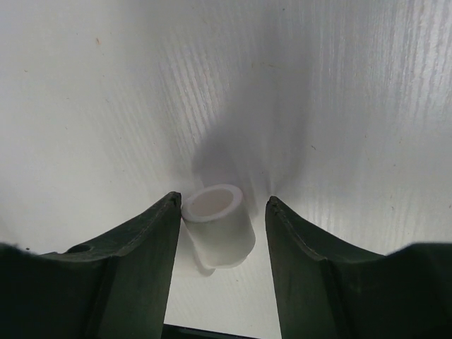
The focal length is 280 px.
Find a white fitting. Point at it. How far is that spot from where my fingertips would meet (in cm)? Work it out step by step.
Where the fingertips would meet: at (221, 202), depth ≈ 14.9 cm
White fitting: at (215, 215), depth ≈ 13.9 cm
Forward = object depth - fingertip depth = 13.9 - 14.9 = -1.0 cm
Right of the fingertips ≈ -0.3 cm
Down from the fingertips ≈ 0.5 cm
Straight-line distance = √(forward² + right² + down²) = √((-1.0)² + (-0.3)² + 0.5²) = 1.2 cm
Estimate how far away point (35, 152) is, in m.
0.184
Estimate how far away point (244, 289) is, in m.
0.209
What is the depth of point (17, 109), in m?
0.167
